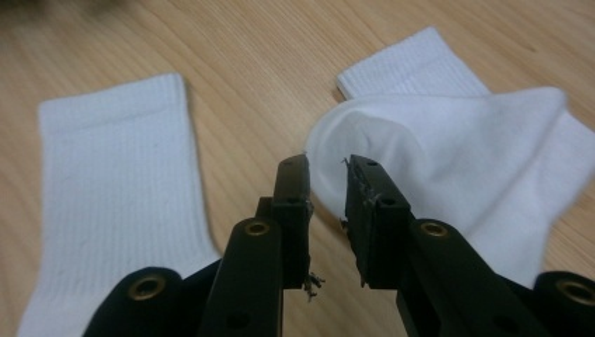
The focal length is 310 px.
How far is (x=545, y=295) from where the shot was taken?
0.182 ft

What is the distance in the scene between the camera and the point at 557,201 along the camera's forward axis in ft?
0.444

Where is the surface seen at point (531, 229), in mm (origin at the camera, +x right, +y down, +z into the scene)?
(100, 26, 130)

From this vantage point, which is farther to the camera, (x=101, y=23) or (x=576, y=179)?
(x=101, y=23)

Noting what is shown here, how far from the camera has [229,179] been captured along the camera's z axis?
14.8 cm

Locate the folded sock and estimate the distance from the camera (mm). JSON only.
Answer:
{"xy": [449, 148], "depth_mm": 133}

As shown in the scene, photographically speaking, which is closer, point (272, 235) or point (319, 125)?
point (272, 235)

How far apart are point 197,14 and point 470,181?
178 millimetres

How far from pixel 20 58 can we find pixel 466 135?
0.783 feet

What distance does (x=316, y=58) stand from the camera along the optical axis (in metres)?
0.177

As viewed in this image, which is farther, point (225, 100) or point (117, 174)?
point (225, 100)

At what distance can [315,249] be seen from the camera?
0.138m

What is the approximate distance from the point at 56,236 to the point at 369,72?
0.171 meters

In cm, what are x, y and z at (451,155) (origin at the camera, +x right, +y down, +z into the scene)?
(6.6, -0.6, 13.1)

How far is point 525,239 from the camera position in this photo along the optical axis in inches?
4.77

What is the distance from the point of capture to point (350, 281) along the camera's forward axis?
0.436ft

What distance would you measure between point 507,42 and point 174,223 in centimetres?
21.6

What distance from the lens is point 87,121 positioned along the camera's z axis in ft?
0.506
